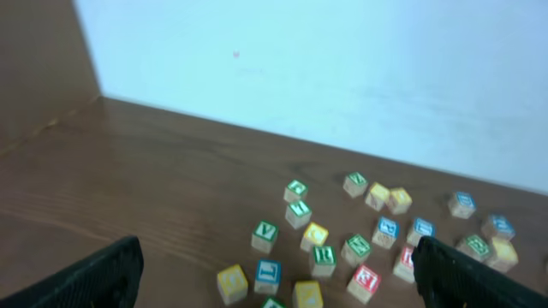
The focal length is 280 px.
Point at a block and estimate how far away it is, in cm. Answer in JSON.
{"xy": [231, 279], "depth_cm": 34.4}
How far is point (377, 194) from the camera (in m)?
0.492
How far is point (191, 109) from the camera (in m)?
0.669
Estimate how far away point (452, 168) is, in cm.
61.3
